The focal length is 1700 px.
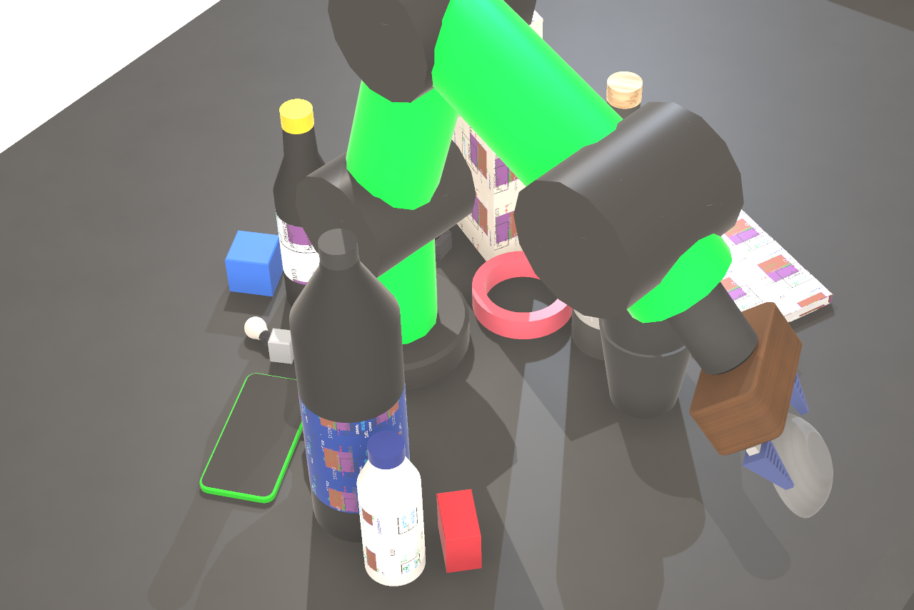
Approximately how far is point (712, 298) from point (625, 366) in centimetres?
31.7

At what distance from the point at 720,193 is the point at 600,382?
45.7 centimetres

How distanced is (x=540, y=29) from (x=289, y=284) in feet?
1.163

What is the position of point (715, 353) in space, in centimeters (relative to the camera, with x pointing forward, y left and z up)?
(121.4, -18.5, -3.5)

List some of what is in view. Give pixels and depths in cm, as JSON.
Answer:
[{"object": "bottle", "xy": [345, 376], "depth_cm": 132.3}]

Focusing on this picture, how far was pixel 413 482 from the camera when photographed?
136.7 cm

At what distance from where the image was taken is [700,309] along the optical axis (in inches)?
47.20

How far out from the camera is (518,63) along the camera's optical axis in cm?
121.9

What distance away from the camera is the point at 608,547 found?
1.459 m

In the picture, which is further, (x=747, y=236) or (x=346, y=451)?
(x=747, y=236)

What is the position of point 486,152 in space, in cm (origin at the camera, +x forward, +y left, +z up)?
(161.8, -2.8, 14.5)

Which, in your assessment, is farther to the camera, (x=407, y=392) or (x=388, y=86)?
(x=407, y=392)

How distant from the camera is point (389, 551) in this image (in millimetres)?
1402

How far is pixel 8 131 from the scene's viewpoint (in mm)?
3084

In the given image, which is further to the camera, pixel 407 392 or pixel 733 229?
pixel 733 229

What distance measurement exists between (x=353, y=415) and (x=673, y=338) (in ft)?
1.177

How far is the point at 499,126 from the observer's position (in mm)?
1218

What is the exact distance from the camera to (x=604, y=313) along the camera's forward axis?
1172 millimetres
